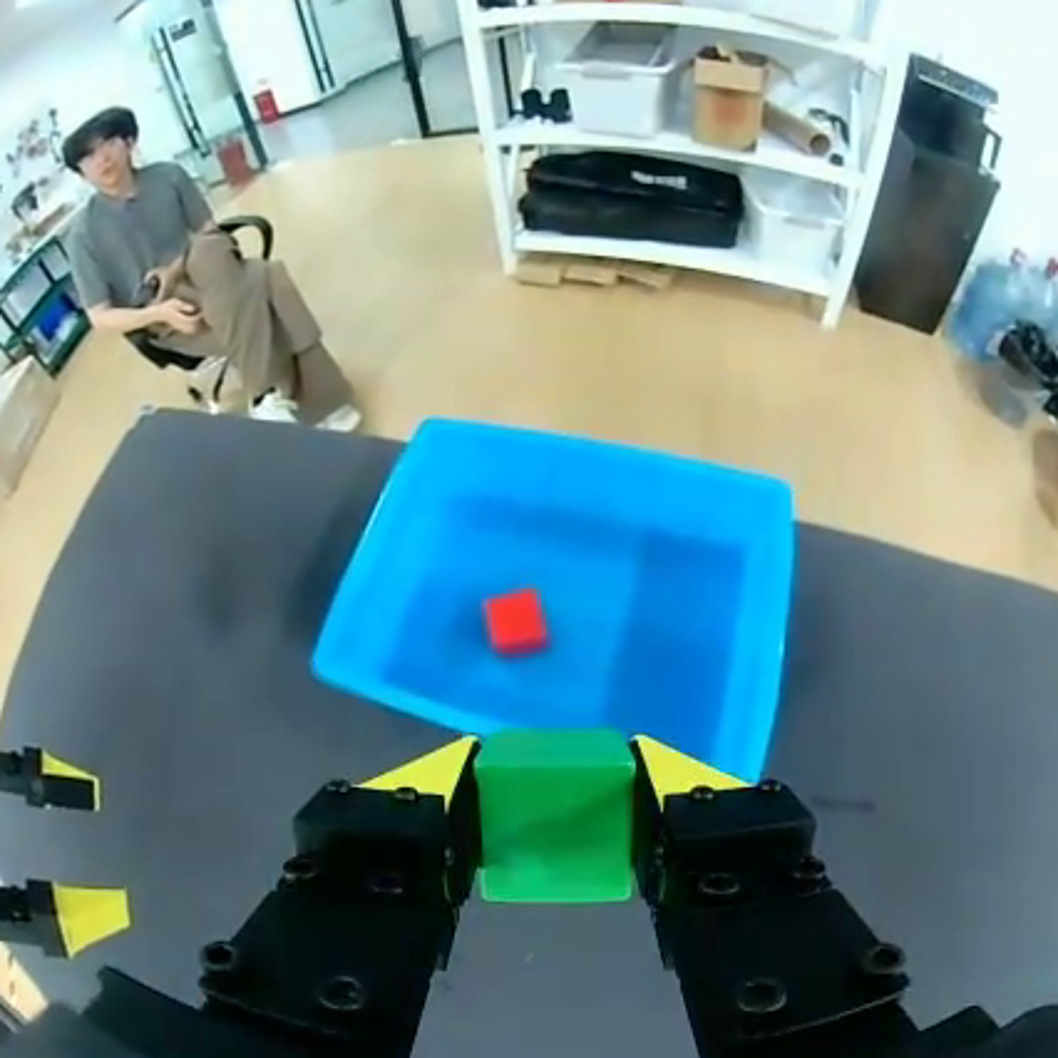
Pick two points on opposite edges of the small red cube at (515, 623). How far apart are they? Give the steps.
Real span ~ 3.5 cm
Edge pixels: (508, 594), (523, 654)
Span in the image = sqrt((523 - 508)**2 + (654 - 594)**2) = 62 px
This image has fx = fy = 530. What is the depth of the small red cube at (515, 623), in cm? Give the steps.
Distance from the camera = focal length * real span / span in the image = 530 * 3.5 / 62 = 29.9 cm
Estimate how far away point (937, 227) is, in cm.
108.3
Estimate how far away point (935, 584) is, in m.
0.315
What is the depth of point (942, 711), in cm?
27.6
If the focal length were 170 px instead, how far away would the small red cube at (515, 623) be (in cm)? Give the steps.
Distance from the camera = focal length * real span / span in the image = 170 * 3.5 / 62 = 9.6 cm
